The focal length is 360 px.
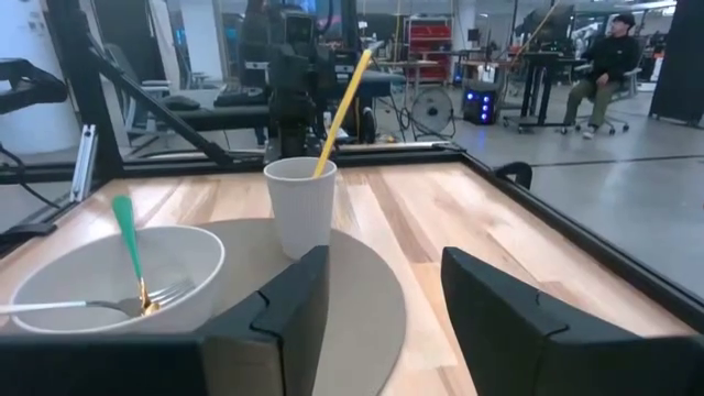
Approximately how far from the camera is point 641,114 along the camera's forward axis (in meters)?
5.149

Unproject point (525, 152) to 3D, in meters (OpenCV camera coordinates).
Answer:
(1.839, -0.505, 3.827)

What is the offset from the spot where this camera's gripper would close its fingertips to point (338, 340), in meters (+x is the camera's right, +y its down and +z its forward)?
(-0.024, 0.106, 0.207)

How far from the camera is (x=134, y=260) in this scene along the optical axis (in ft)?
1.081

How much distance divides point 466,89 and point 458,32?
73.7cm

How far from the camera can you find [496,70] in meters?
4.590

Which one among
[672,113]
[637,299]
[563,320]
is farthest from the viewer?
[672,113]

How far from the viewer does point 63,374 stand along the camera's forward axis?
1.44 inches

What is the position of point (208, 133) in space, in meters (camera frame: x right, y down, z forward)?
(-0.431, -0.195, 1.063)

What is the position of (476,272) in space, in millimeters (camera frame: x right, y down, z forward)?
(30, 17, 86)

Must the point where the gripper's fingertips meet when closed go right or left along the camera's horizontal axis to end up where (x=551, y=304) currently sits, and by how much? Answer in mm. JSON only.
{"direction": "right", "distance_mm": 28}

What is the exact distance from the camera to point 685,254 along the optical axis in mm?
1979

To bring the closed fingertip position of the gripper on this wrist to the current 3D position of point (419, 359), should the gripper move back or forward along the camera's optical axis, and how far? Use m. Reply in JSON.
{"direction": "forward", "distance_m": 0.186}

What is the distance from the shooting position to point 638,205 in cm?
257.0

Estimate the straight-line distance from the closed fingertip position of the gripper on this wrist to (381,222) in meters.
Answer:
0.414

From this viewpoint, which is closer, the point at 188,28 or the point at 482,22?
the point at 188,28

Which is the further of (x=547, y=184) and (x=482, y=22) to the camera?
(x=482, y=22)

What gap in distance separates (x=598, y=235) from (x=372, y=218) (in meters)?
0.294

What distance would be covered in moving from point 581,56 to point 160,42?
15.036 feet

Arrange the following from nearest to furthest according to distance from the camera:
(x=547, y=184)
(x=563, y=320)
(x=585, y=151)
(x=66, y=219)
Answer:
(x=563, y=320)
(x=66, y=219)
(x=547, y=184)
(x=585, y=151)

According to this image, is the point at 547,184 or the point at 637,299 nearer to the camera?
the point at 637,299

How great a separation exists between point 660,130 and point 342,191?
5.661 m

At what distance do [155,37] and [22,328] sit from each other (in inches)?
170.72

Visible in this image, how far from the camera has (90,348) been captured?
3.6 centimetres

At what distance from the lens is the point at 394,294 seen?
0.372 metres

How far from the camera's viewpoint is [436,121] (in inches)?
181.20

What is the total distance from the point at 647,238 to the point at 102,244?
8.913 ft
